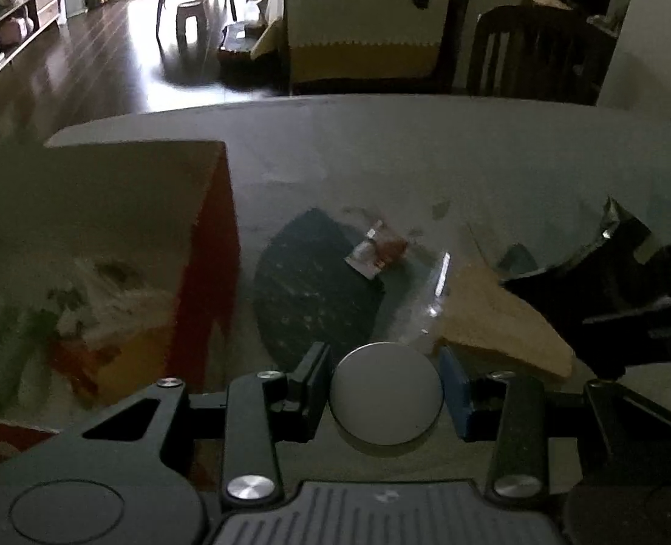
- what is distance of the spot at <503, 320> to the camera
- 11.8 inches, roughly.
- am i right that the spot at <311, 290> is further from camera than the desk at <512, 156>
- no
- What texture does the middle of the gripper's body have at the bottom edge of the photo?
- It has a row of raised parallel ridges.
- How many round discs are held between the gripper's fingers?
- Just one
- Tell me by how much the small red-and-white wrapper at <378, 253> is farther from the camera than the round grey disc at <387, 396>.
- The small red-and-white wrapper at <378, 253> is farther by 8.1 inches.
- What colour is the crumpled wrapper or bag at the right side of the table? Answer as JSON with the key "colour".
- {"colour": "black"}
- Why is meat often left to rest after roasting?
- Resting lets the juices settle back through the meat so that fewer run out when it is cut.
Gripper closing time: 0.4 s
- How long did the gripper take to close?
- 0.4 s
